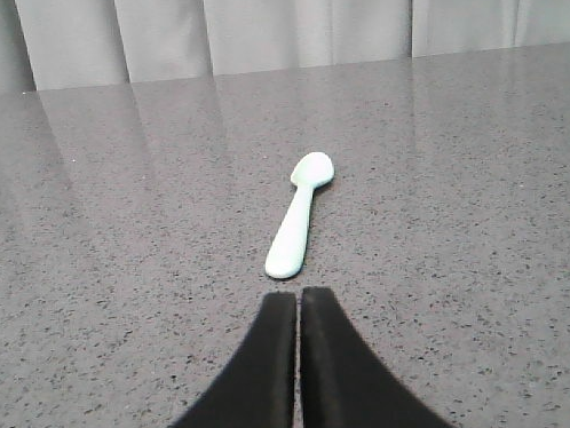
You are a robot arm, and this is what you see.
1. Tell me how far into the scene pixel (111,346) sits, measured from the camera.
About 11.6 in
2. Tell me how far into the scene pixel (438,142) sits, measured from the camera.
About 19.1 in
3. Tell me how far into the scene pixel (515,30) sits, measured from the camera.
About 29.3 in
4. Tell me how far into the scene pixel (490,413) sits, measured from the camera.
About 9.1 in
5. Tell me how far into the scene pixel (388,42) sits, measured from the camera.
About 29.9 in
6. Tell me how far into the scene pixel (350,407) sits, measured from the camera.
About 3.0 in
